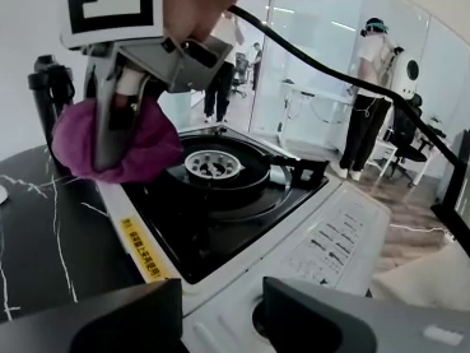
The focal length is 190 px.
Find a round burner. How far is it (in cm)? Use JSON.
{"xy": [219, 166], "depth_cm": 23.7}
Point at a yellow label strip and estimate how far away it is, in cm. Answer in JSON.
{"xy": [136, 240], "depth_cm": 13.1}
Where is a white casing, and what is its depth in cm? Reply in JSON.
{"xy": [324, 228], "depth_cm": 15.4}
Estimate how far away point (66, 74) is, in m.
0.26
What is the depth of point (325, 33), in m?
2.01
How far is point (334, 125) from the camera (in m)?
2.53
